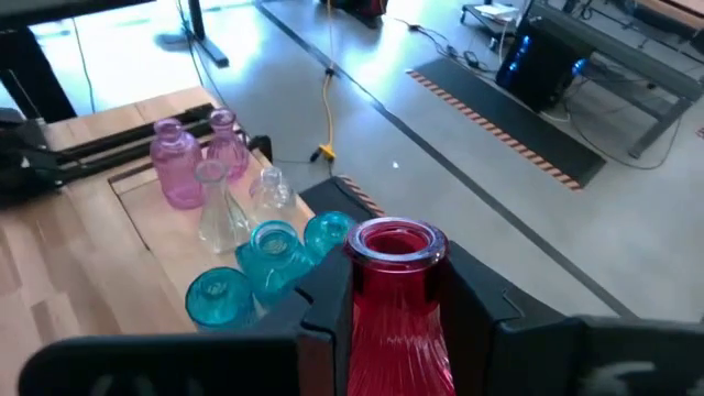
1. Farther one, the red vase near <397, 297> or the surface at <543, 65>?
The surface at <543, 65>
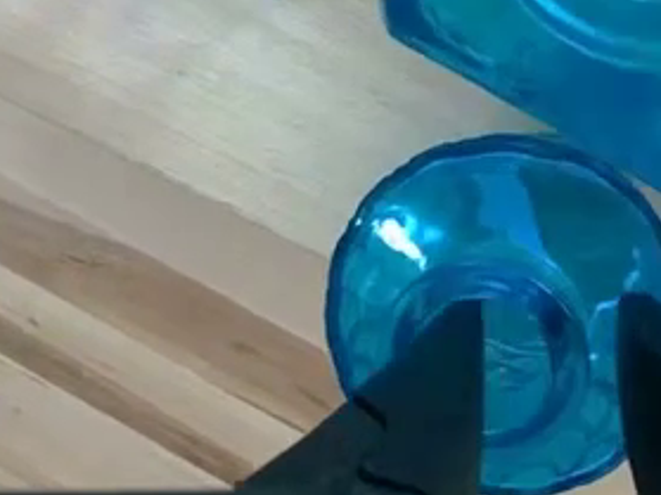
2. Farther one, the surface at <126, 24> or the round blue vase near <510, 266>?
The surface at <126, 24>
